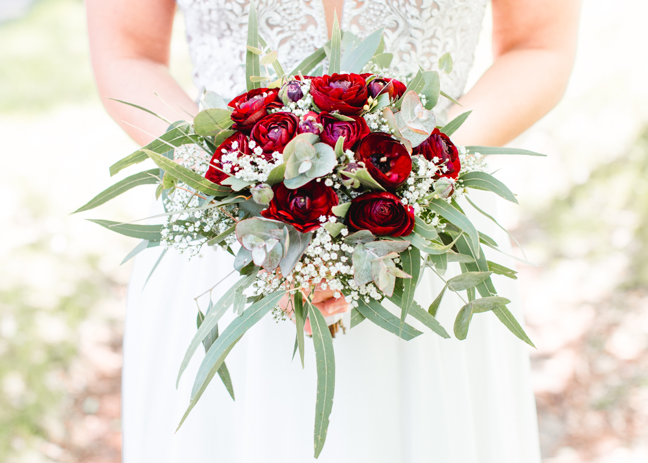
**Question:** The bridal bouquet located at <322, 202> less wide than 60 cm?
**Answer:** yes

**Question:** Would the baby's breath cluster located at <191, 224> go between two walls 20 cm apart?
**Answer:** yes

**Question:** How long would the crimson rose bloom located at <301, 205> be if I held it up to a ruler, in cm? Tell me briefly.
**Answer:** Estimated 6.1 cm.

